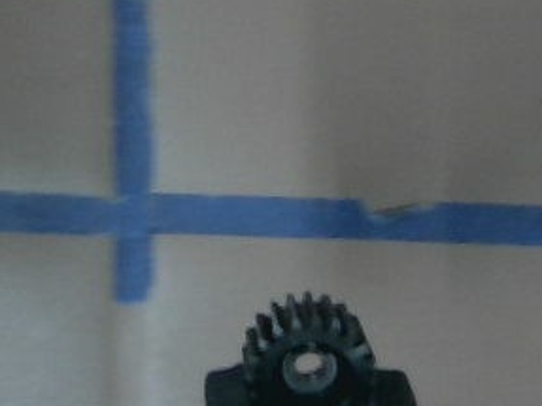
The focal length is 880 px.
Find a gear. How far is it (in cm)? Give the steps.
Pixel: (289, 391)
Edge pixels: (244, 364), (374, 364)
Span in pixels = 374 - 244 = 130 px
Physical span: about 2.2 cm
Distance = focal length * physical span / span in pixels = 880 * 2.2 / 130 = 14.9 cm
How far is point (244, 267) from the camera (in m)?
0.209
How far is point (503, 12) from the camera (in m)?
0.201
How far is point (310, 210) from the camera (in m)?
0.207
